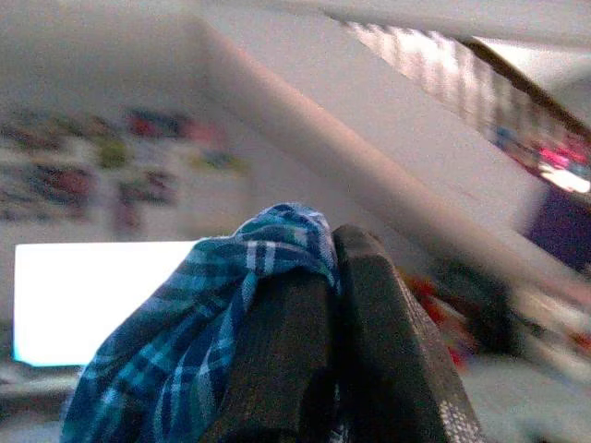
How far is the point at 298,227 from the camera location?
0.077 meters

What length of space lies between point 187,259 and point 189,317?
0.46 inches

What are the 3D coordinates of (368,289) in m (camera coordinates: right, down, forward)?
(0.013, 0.013, 0.066)

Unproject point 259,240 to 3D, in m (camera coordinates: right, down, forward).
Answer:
(-0.007, 0.005, 0.075)

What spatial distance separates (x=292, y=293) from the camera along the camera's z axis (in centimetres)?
6.5

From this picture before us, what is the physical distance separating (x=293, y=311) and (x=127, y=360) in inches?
1.48

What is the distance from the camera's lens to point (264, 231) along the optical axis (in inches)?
3.00

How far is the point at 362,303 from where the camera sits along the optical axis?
0.064 meters

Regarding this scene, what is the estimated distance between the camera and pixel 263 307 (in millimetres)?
65

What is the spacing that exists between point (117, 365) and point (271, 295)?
0.035 meters

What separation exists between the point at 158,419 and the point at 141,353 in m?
0.013

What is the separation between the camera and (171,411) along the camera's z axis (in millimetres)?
69

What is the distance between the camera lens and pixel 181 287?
74 mm

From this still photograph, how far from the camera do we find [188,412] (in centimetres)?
6.7

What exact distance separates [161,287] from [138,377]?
0.018m

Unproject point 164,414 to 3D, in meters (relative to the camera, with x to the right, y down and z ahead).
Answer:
(-0.024, 0.037, 0.069)

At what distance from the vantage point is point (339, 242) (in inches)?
3.38
